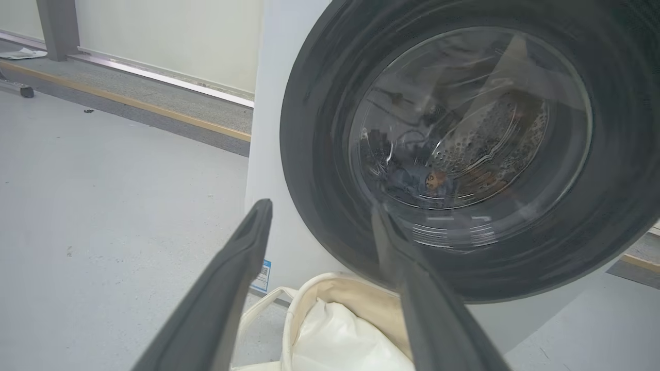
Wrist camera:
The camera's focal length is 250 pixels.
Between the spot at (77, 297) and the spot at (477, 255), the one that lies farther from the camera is the spot at (77, 297).
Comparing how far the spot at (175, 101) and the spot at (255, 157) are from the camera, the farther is the spot at (175, 101).
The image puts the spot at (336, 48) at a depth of 0.310 m.
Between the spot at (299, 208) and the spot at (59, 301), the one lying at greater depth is the spot at (59, 301).
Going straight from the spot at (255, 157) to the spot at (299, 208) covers 0.116 m.
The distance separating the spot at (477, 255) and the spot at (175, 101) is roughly 1.512 m.
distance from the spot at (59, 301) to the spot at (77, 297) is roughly 0.034 m
